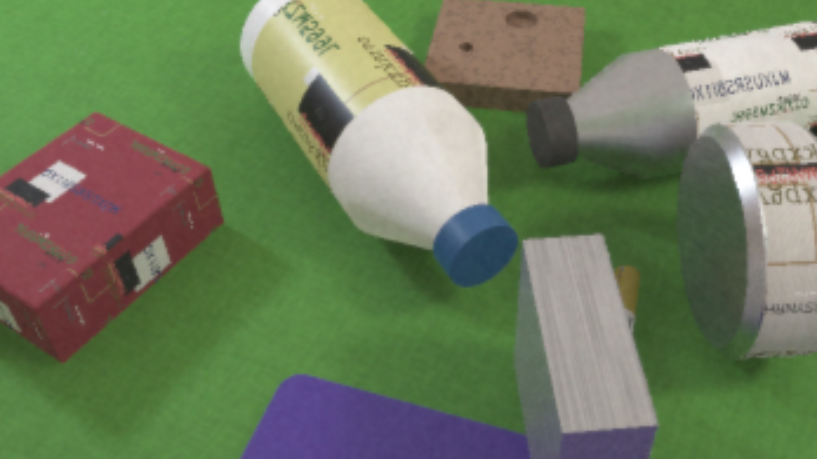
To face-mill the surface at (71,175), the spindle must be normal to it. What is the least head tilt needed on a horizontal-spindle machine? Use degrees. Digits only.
90
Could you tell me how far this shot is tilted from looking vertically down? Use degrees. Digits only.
43
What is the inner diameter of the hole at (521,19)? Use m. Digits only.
0.02
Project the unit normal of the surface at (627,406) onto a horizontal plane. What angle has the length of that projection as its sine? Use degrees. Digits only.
0
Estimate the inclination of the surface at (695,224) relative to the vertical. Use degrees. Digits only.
0
